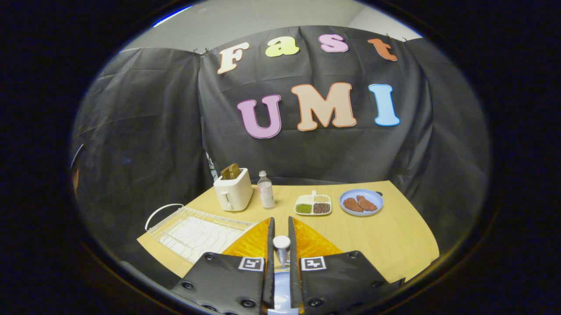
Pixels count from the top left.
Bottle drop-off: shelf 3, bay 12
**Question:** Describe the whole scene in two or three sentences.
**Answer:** A gripper with black and orange fingers reaches over a light wooden table holding kitchen items, including a toaster with bread, a bottle, a divided tray and a blue dish of brown food. A white wire rack sits at the left side of the table. Behind it hangs a black cloth with colourful letters spelling "Fast UMI".

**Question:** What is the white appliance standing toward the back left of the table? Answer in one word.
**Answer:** Toaster

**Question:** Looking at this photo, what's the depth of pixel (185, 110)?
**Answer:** Relative to the camera, pixel (185, 110) sits at a depth of 81.7 cm.

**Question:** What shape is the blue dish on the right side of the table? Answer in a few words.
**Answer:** Round

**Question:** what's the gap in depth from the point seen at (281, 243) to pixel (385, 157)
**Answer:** How much farther pixel (385, 157) is than the point seen at (281, 243) from the camera: 60.4 cm.

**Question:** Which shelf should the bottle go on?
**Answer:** Shelf 3

